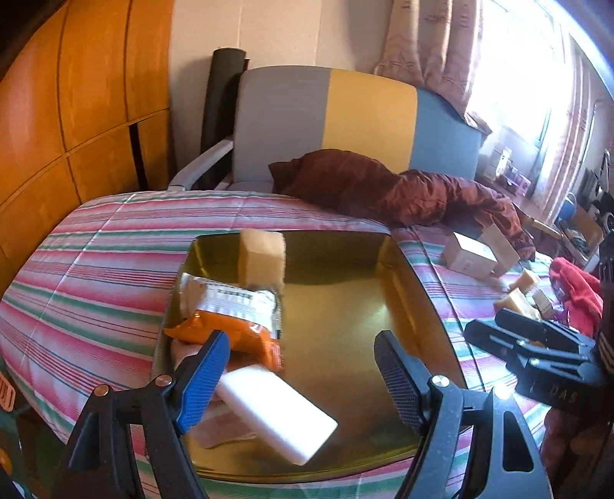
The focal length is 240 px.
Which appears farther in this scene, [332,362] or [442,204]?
[442,204]

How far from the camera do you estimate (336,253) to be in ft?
1.072

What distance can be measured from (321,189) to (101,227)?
18.86 inches

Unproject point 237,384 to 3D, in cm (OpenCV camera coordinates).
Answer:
(-5.0, 9.1, 16.4)

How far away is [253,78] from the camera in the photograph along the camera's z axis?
71.2 cm

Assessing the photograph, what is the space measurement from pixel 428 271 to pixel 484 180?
1081 millimetres

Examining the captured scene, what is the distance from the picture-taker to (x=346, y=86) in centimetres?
70.3

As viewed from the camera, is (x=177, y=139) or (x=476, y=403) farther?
(x=177, y=139)

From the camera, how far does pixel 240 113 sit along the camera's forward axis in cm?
78.4

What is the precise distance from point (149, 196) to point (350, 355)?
0.542 m

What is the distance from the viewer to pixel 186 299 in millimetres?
205

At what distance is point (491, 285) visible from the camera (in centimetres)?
33.6

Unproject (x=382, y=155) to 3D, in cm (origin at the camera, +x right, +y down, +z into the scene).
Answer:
(31.9, -44.7, 82.3)

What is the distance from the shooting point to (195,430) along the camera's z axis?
14.5 centimetres

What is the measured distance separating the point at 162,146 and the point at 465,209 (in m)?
1.338

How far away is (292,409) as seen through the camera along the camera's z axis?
0.545 ft

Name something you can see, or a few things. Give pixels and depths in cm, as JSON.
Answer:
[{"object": "headboard", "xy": [346, 116], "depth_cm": 76.0}, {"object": "gold tray", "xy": [346, 308], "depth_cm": 28.0}, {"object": "maroon bedding", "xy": [384, 187], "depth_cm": 36.9}]

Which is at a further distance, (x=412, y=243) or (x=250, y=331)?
(x=412, y=243)
